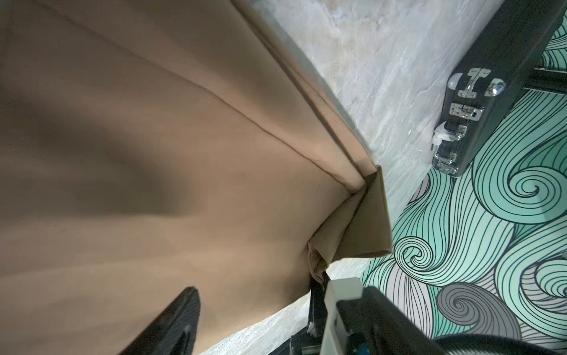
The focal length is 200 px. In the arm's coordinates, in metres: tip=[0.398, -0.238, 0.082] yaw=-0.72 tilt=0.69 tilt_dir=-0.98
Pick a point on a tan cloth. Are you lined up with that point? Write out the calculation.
Tan cloth: at (182, 158)
Going straight down, the gripper lands at: (224, 216)
Error right in the picture ≈ -0.013 m
Error up in the picture ≈ 0.044 m
Picture right, in the arm's axes = (cos(yaw), sin(yaw)) = (cos(-0.72), sin(-0.72)) = (0.752, -0.659)
Picture up, in the arm's axes = (-sin(yaw), cos(yaw)) = (0.659, 0.752)
Move = error right × picture right + error up × picture up = -0.013 × (0.752, -0.659) + 0.044 × (0.659, 0.752) = (0.019, 0.042) m
New position = tip + move = (0.398, -0.238) + (0.019, 0.042) = (0.417, -0.196) m
Length of the move = √(0.019² + 0.042²) = 0.046 m
Lined up (within 0.02 m)? 0.046 ≥ 0.02, so no
